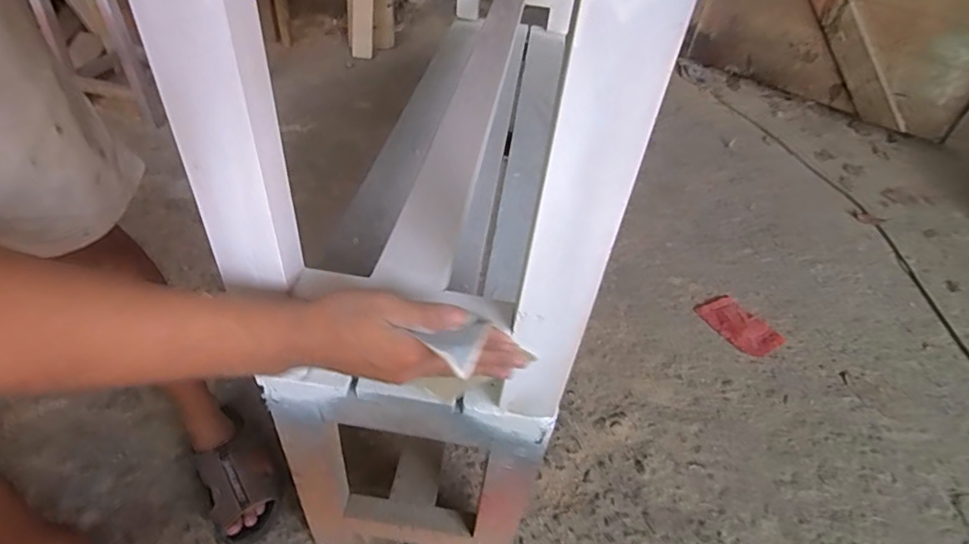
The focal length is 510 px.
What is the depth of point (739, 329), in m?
1.258
